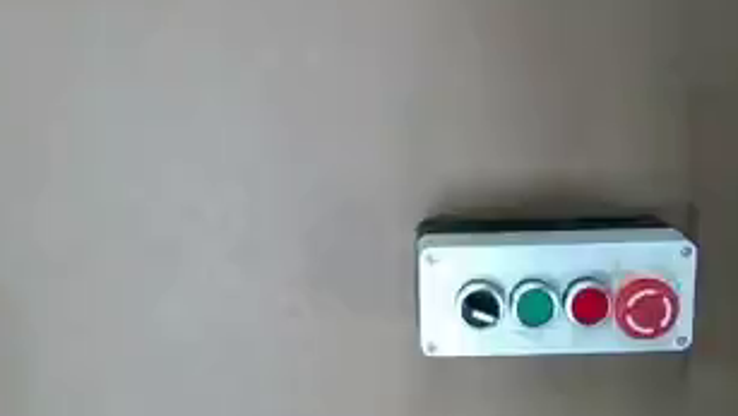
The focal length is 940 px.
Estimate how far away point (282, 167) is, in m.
0.63
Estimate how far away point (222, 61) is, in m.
0.62
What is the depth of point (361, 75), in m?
0.62
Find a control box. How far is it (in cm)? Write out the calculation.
Pixel: (606, 289)
Edge pixels: (417, 291), (693, 287)
Size in pixels = sqrt((693 - 417)^2 + (291 - 287)^2) = 276 px
Actual size: about 17.0 cm
Distance = focal length * actual size / size in pixels = 940 * 17.0 / 276 = 57.9 cm
